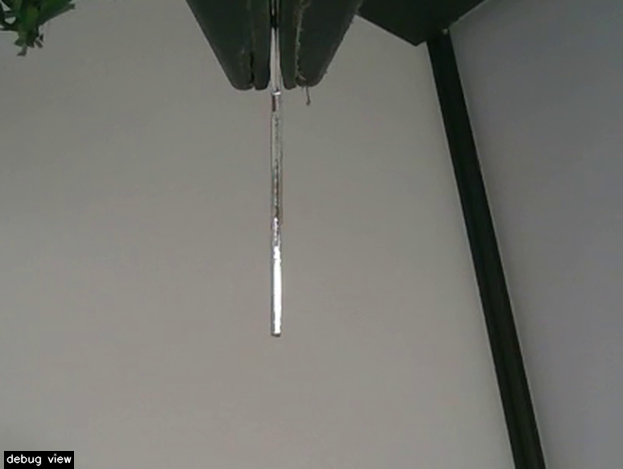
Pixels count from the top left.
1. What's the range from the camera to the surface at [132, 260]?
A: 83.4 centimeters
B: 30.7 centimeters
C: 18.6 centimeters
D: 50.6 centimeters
D
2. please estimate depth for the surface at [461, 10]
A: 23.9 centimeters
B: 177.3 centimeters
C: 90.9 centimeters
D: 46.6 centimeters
C
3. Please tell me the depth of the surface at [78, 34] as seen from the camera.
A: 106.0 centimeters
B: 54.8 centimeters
B
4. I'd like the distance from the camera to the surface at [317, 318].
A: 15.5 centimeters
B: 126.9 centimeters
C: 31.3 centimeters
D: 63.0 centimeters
D
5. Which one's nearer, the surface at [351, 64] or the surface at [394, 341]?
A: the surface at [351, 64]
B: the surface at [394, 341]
B
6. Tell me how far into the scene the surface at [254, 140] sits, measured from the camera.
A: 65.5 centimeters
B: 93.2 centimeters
A
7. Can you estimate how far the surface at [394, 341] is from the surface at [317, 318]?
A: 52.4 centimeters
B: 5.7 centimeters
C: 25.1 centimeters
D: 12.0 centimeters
D
